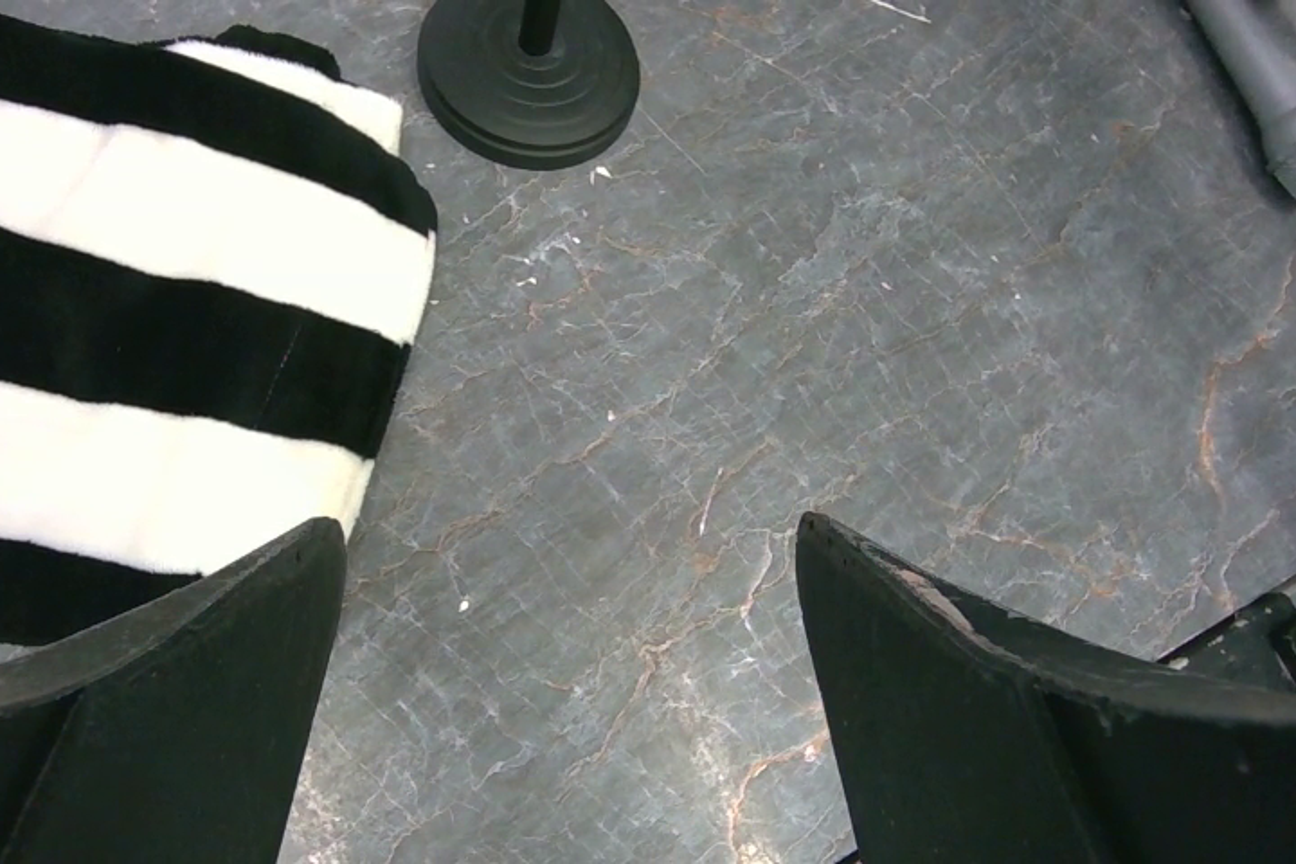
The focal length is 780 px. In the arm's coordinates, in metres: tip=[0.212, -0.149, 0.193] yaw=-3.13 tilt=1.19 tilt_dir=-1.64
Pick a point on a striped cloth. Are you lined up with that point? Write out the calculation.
Striped cloth: at (117, 224)
Going straight down, the gripper lands at: (490, 609)
Offset right in the picture ≈ -0.150 m
Offset up in the picture ≈ 0.141 m
Picture right, in the arm's axes = (cos(yaw), sin(yaw)) = (cos(-3.13), sin(-3.13)) = (-1.000, -0.012)
Picture up, in the arm's axes = (-sin(yaw), cos(yaw)) = (0.012, -1.000)
Move = offset right × picture right + offset up × picture up = -0.150 × (-1.000, -0.012) + 0.141 × (0.012, -1.000) = (0.152, -0.139) m
Goal = tip + move = (0.212, -0.149) + (0.152, -0.139) = (0.364, -0.288) m
Length of the move = √(0.152² + (-0.139)²) = 0.206 m
Lined up (within 0.02 m)? 0.206 ≥ 0.02, so no
